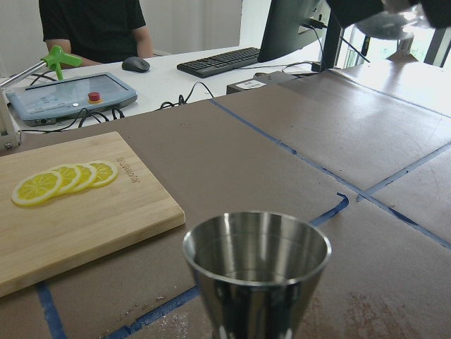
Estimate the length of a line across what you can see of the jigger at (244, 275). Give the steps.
Real size ≈ 4.0 cm
Opposite edges: (193, 275), (319, 275)
Size in pixels = 319 - 193 = 126 px
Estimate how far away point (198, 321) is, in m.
0.29
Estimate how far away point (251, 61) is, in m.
1.31
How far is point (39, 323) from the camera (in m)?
0.28
